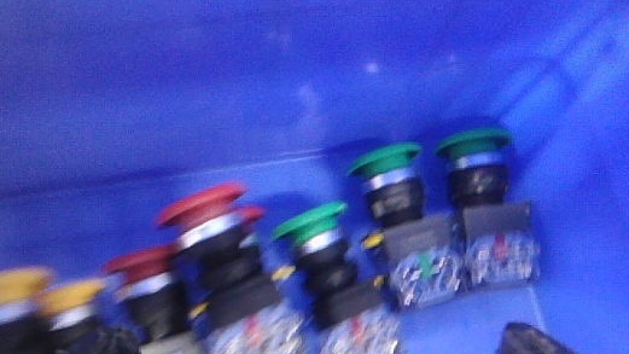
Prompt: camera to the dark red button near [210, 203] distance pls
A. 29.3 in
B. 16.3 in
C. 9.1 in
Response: C. 9.1 in

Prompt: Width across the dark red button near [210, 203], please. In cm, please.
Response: 1.2 cm

